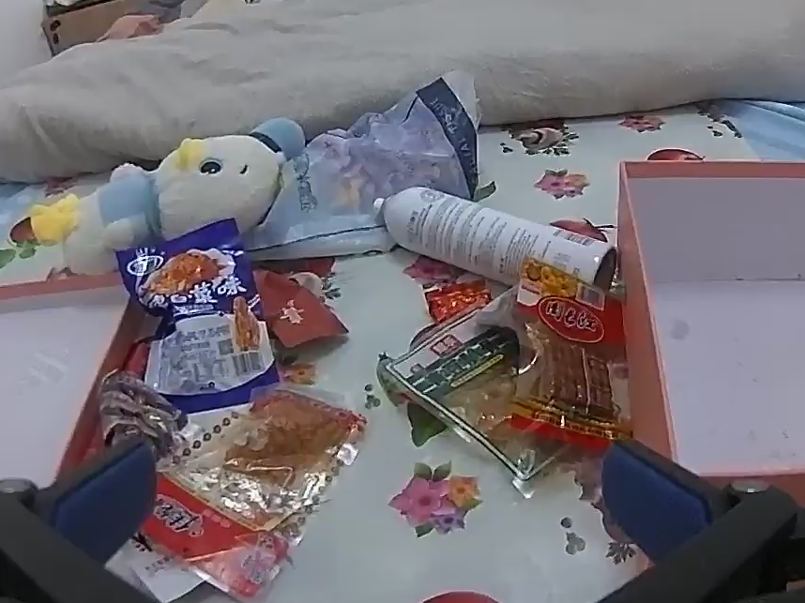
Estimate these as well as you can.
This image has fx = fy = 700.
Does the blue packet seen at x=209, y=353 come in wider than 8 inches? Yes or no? No.
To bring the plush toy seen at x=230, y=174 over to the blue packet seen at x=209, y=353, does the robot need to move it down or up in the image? Down.
